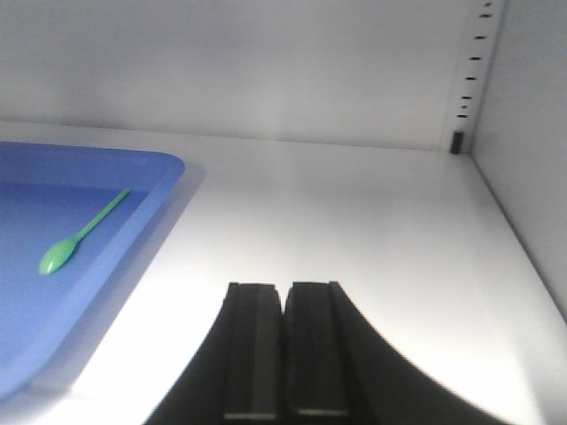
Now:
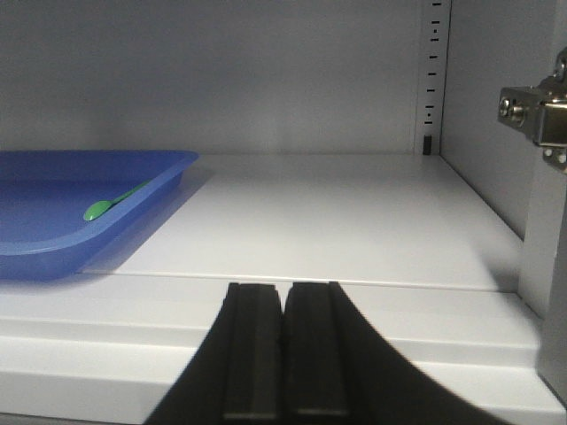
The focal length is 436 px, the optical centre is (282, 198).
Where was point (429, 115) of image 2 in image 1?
[464, 107]
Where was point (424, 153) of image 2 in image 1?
[452, 151]
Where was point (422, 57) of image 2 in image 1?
[466, 36]
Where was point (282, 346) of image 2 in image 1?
on the gripper
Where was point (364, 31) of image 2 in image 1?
out of view
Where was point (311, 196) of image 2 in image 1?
[321, 229]
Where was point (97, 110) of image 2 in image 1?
[68, 73]
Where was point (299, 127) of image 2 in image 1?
[308, 109]
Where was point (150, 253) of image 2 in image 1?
[119, 347]
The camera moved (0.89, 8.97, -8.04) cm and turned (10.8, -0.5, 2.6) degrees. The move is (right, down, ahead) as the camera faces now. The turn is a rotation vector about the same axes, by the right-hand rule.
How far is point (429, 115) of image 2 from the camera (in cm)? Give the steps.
Match in image 1: (464, 107)
Lens distortion: small
With the camera's turn undone = (464, 107) rotated by (-10.8, 0.5, -2.6) degrees = (462, 182)
Shift in y = 182 − 115 = 67 px
Pixels from centre = 182 − 198 = -16 px
Depth = (focal length × move down − pixels from centre × move ahead) / shift = (436 × 8.97 − (-16) × (-8.04)) / 67 = (3910.92 − 128.64) / 67 = 3782.28 / 67 = 56.5 cm
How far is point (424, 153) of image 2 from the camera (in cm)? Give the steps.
Match in image 1: (452, 151)
Lens distortion: small
With the camera's turn undone = (452, 151) rotated by (-10.8, 0.5, -2.6) degrees = (455, 226)
Shift in y = 226 − 153 = 73 px
Pixels from centre = 226 − 198 = 28 px
Depth = (focal length × move down − pixels from centre × move ahead) / shift = (436 × 8.97 − 28 × (-8.04)) / 73 = (3910.92 − (-225.12)) / 73 = 4136.04 / 73 = 56.7 cm
